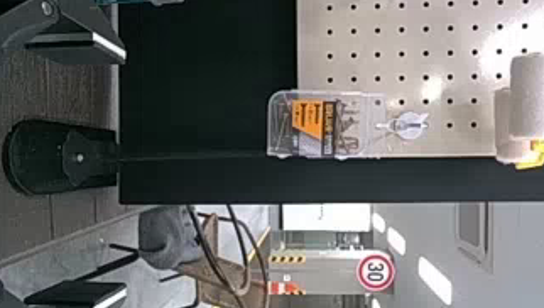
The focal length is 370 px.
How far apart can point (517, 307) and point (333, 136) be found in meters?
3.52

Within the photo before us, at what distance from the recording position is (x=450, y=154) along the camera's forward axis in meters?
0.44

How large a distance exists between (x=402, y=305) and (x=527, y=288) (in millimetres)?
2464

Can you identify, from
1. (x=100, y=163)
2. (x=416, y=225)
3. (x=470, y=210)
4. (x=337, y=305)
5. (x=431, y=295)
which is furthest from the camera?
(x=337, y=305)

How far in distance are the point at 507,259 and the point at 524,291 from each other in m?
0.32

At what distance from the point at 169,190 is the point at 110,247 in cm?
151.4

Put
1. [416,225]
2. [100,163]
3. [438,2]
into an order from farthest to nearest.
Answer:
[416,225], [100,163], [438,2]

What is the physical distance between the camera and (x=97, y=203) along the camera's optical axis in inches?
19.93

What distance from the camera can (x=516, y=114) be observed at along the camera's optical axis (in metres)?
0.34

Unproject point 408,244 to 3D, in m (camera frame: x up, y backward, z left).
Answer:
(-1.313, -5.170, -1.977)

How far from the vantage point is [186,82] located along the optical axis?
1.729 ft

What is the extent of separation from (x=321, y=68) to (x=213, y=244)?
1.95 metres

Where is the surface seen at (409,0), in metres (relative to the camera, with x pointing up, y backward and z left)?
(0.185, -0.442, -0.167)

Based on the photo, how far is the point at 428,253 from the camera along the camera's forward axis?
455.6 cm

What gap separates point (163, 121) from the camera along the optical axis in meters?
0.53

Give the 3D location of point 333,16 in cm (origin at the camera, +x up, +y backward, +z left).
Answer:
(16.9, -45.3, -7.6)

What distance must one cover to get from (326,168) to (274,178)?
7.3 cm

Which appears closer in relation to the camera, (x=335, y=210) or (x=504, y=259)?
(x=504, y=259)

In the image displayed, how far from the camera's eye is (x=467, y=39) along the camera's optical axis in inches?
17.11

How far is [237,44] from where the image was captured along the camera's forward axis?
1.693 ft

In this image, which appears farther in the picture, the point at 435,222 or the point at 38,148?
the point at 435,222

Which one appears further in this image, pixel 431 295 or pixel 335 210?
pixel 335 210

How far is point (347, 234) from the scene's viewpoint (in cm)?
693.9
